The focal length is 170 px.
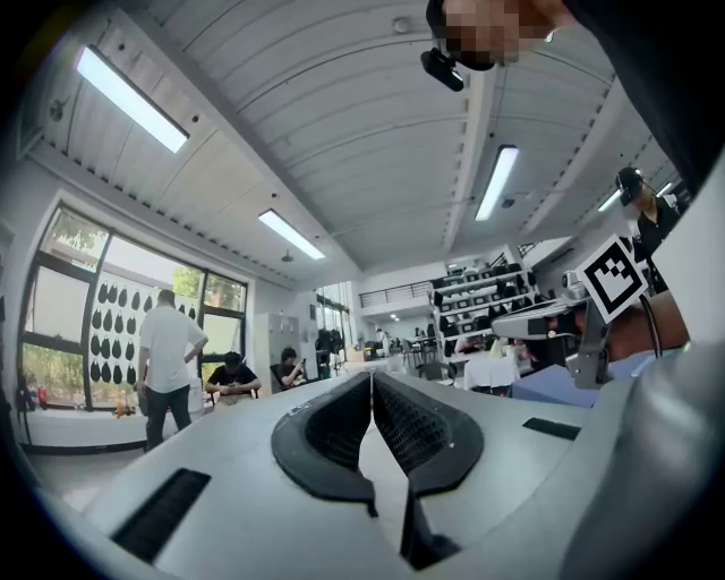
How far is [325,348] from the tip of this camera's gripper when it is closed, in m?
4.94

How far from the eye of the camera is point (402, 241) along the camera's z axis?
10.277ft

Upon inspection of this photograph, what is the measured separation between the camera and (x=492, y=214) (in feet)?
8.10

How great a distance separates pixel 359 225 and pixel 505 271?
269.3 centimetres

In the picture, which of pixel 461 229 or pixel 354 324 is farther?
pixel 354 324

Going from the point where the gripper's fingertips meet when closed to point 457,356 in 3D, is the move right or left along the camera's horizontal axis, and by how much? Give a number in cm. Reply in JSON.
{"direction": "right", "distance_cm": 146.1}

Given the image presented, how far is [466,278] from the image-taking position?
2.83 meters

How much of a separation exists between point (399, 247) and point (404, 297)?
2.82m

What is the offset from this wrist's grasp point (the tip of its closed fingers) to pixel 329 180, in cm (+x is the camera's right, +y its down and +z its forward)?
(-41.8, -123.6, 155.5)

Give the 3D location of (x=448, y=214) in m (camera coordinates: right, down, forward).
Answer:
(1.291, -1.185, 2.456)

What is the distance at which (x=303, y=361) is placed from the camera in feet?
8.20

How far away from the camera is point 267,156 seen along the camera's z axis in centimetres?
116.0

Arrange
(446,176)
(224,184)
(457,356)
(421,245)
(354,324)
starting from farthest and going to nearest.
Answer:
(354,324), (421,245), (457,356), (446,176), (224,184)

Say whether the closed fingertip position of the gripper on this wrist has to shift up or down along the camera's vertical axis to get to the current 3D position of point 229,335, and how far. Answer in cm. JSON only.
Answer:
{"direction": "down", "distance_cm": 80.7}

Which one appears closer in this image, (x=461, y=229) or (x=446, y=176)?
(x=446, y=176)

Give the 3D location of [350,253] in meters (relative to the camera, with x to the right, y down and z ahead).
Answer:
(-0.300, -0.669, 3.143)

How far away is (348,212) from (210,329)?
2.92 meters

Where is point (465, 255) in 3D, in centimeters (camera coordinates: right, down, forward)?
(206.3, -70.7, 328.7)

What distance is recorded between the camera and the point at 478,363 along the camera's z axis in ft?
6.06

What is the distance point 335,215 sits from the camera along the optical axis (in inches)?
87.73

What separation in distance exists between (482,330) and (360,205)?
2.73 meters

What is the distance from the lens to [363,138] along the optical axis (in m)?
1.25

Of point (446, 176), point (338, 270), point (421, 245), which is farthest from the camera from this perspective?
point (338, 270)

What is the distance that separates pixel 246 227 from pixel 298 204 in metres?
1.02

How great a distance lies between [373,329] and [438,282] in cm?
423.9

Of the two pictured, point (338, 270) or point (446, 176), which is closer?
point (446, 176)

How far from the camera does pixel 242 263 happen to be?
270.5cm
